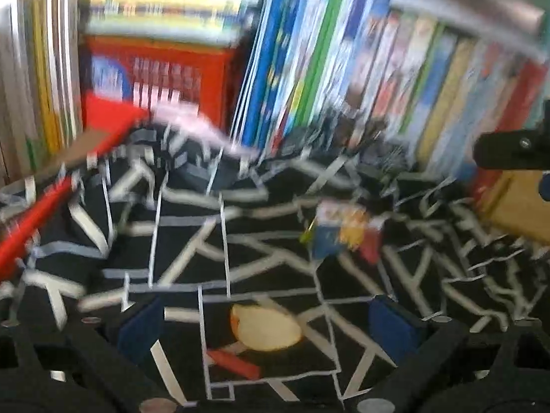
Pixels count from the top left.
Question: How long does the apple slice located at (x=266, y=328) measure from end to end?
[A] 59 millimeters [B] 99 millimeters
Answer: [A] 59 millimeters

